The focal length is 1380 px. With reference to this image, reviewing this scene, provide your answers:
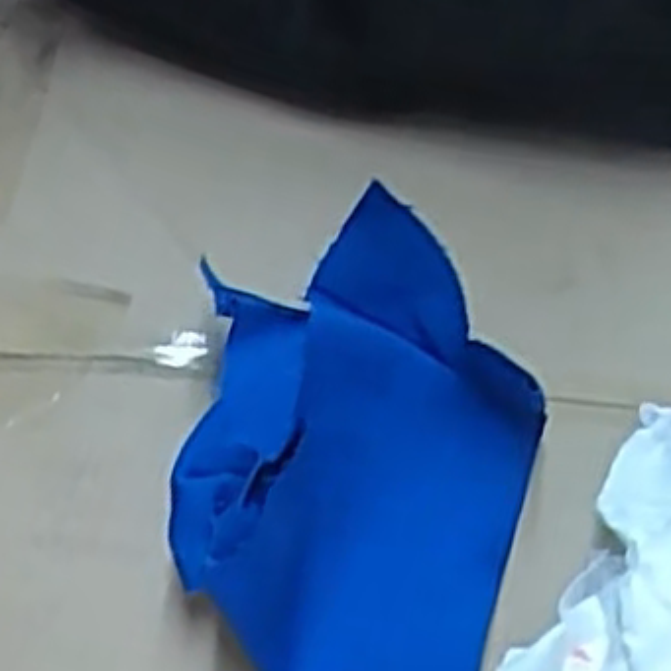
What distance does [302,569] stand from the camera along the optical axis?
11.08 inches

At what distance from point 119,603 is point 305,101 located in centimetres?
20.6

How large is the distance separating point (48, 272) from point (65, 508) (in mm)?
87

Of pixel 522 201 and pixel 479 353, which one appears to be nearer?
pixel 479 353

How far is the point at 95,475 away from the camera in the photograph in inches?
12.67

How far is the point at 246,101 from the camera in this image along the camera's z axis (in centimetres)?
44.9

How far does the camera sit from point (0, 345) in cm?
35.2

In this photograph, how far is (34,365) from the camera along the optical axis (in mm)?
347

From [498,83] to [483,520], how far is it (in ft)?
0.570

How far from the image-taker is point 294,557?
11.07 inches

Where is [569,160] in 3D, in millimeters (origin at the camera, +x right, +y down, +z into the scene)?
(73, -55, 440)

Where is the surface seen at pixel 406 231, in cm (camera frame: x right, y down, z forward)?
(1.7, -2.5, 33.4)

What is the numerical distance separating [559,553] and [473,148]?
17.0 centimetres

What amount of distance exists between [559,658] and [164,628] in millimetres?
83

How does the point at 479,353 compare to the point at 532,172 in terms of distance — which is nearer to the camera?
the point at 479,353

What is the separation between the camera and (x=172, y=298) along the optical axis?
36.2 cm

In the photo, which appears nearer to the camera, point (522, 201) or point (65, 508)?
point (65, 508)

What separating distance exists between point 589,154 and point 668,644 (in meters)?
0.201

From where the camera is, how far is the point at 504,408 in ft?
1.091

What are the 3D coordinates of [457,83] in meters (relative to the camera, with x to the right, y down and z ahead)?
(0.038, -0.079, 0.440)

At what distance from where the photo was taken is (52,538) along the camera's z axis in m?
0.308
